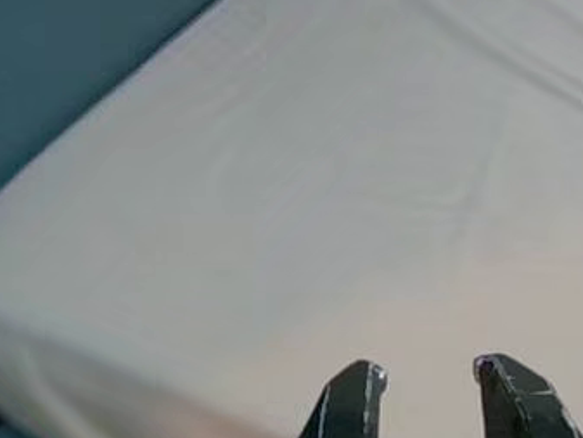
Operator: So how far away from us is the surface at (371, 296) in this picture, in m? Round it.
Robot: 0.53
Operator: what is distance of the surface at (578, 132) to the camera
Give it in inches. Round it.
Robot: 27
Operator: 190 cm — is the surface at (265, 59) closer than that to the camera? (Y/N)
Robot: Y
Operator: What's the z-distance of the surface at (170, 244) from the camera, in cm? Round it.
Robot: 59
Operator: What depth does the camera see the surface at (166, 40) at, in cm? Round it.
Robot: 85
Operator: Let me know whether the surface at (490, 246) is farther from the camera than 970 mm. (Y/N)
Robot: N
